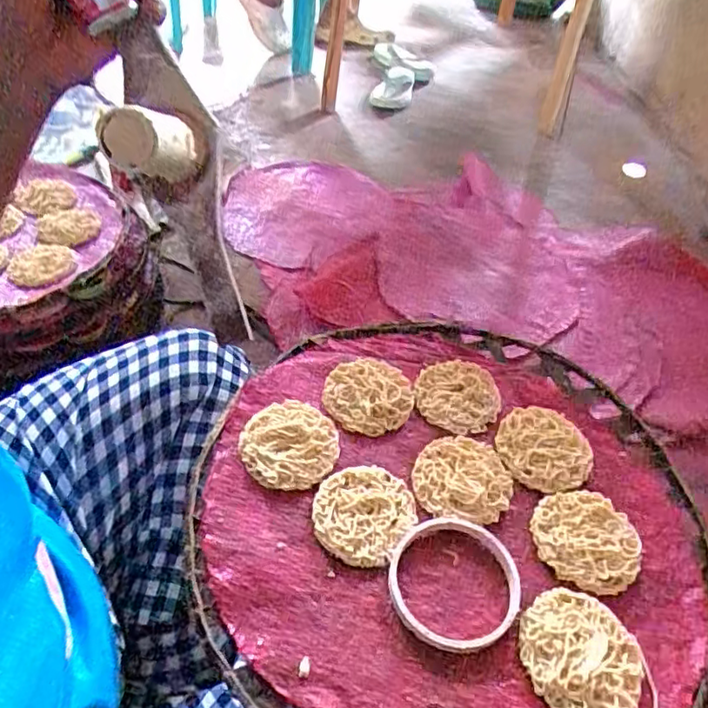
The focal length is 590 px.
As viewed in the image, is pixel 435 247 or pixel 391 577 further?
pixel 435 247

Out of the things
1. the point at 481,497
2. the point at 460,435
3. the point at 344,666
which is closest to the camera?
the point at 344,666

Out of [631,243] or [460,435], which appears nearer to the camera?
[460,435]

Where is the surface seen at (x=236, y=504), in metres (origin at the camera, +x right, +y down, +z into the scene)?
(-0.085, 0.108, 0.428)

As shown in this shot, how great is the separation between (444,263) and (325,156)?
0.482 meters

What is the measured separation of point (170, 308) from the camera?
87.7 centimetres

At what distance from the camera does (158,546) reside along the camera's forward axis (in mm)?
489

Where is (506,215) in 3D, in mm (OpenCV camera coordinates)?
(294, -267, 1139)

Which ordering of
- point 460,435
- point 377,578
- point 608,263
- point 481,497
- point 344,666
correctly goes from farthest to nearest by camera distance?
1. point 608,263
2. point 460,435
3. point 481,497
4. point 377,578
5. point 344,666

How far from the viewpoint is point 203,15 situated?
5.730 ft

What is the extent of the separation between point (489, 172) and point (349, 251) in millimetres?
371

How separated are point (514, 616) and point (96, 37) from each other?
435 millimetres

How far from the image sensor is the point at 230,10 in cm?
158.8

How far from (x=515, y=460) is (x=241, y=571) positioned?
0.751ft

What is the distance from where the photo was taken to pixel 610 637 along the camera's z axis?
1.245ft

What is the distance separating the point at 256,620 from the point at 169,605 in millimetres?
132

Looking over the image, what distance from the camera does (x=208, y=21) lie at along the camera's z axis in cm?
171.4

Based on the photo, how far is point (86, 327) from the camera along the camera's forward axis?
704 millimetres

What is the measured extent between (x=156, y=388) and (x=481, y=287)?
0.573 meters

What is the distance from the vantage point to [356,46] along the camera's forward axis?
5.171 feet

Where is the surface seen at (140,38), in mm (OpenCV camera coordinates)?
(-124, -184, 345)

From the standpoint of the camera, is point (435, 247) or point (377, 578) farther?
point (435, 247)

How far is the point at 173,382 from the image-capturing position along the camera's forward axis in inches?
20.74
